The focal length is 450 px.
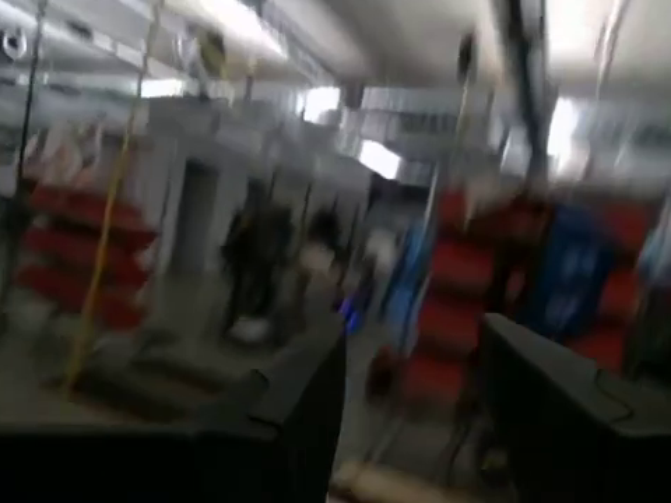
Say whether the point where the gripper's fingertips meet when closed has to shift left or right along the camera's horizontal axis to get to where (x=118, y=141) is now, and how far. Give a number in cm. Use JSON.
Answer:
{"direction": "left", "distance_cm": 164.8}

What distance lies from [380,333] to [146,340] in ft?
7.79

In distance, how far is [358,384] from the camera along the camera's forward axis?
12.418 ft

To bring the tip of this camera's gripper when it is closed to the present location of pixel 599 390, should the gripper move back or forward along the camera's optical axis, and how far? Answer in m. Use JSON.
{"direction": "back", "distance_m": 0.045}

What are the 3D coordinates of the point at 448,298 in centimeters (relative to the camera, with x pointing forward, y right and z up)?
(252.8, 64.3, -26.6)

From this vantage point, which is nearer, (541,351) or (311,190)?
(541,351)

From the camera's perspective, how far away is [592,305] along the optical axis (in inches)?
57.44

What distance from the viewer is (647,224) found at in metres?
2.26

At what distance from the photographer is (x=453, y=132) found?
451.5cm

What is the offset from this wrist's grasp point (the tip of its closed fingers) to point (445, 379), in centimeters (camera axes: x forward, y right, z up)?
(237.1, 59.6, -69.5)

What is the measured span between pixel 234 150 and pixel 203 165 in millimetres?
367

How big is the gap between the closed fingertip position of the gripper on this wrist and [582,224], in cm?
137.2

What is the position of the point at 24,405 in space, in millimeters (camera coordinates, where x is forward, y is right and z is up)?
(2648, -1715, -857)

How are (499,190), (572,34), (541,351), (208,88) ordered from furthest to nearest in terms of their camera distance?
1. (208,88)
2. (572,34)
3. (499,190)
4. (541,351)

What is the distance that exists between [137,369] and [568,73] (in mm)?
4045

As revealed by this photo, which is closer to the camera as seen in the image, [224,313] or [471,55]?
[471,55]

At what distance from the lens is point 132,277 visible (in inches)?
140.55

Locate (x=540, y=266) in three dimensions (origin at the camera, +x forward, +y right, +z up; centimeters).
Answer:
(122.9, 57.8, -4.1)

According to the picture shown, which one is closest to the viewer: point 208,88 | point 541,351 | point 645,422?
point 645,422

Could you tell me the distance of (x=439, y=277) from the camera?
8.430ft

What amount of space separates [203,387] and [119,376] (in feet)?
1.88

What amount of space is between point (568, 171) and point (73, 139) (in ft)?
13.25

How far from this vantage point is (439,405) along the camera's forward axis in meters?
2.49

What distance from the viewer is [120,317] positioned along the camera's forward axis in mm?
3615

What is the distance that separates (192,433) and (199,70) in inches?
199.61

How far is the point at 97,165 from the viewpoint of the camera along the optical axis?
3551 millimetres
